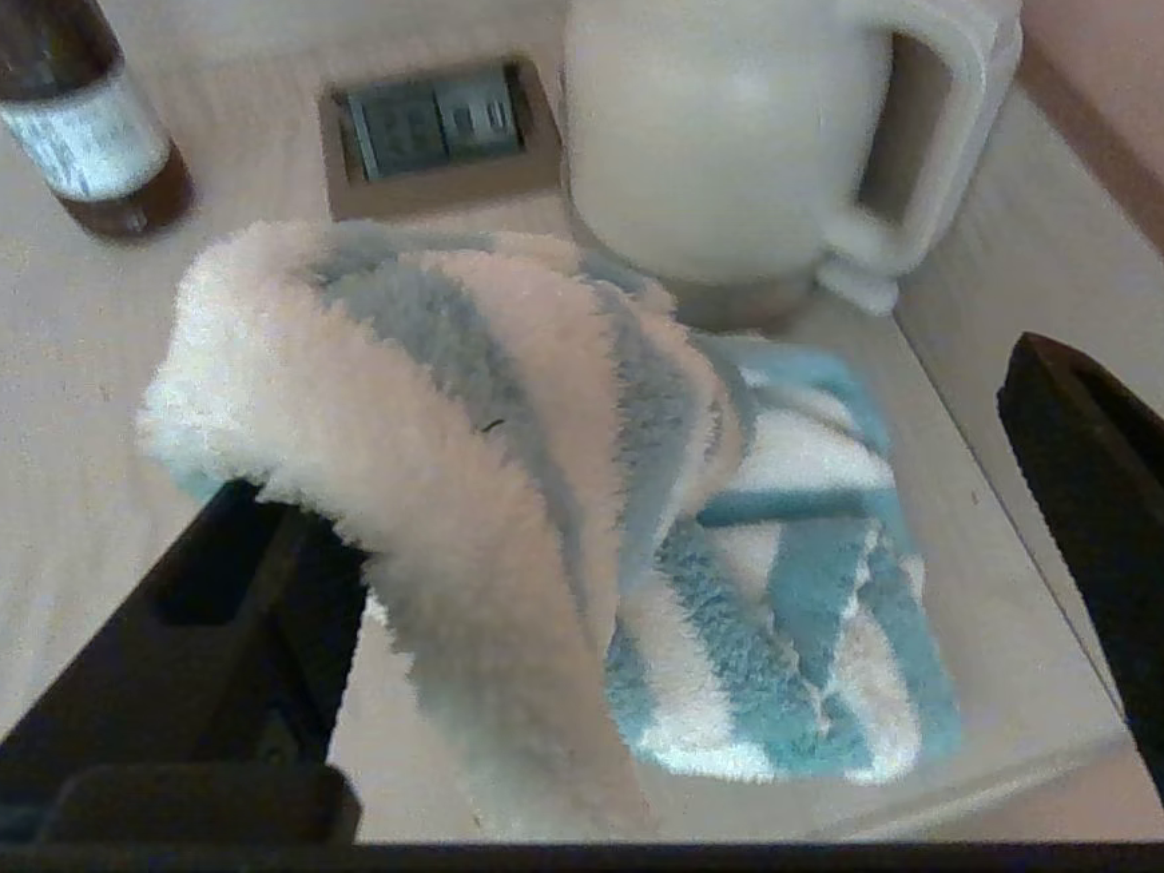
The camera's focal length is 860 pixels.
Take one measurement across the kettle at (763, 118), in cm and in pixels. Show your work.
Physical size ≈ 17.5 cm
Edges: (564, 118), (992, 118)
Size in the image = 992 - 564 = 428 px
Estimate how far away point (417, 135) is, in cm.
50.3
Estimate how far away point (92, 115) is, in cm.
41.2
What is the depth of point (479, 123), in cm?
50.6
